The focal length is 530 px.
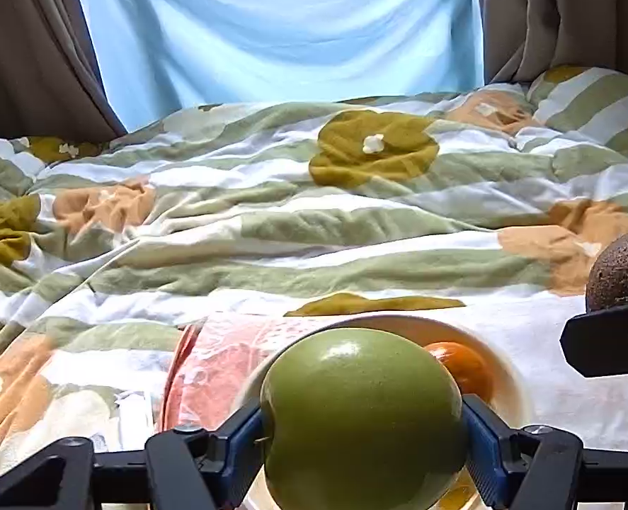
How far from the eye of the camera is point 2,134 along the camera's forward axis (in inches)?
56.52

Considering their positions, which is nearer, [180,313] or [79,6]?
[180,313]

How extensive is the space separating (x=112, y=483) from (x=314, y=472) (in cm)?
4.3

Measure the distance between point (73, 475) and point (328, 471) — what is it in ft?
0.176

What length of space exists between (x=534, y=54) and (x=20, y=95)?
1457 millimetres

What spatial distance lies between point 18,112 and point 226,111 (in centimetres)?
71.3

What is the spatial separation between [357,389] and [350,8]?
1506mm

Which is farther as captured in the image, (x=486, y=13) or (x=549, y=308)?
(x=486, y=13)

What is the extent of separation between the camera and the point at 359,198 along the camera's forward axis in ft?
3.047

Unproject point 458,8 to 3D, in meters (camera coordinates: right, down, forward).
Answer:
(0.406, -0.730, 1.389)

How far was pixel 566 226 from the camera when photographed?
0.797 meters

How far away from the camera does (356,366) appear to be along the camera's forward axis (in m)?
0.115

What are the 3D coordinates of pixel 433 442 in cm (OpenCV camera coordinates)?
(2.6, 4.1, 11.0)

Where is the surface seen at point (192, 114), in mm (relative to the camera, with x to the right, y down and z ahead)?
(-324, -372, 1343)

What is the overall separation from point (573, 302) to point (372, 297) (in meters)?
0.352

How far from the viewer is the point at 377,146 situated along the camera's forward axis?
1.017m

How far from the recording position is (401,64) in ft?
4.904

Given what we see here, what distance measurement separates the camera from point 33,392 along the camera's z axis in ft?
2.288

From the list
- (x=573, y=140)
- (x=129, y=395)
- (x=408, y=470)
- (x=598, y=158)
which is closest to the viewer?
(x=408, y=470)

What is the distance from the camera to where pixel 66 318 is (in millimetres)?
842

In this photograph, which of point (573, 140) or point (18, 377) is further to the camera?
point (573, 140)

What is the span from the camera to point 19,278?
35.85 inches

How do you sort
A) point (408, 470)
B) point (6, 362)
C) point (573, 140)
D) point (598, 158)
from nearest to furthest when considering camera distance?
point (408, 470), point (6, 362), point (598, 158), point (573, 140)
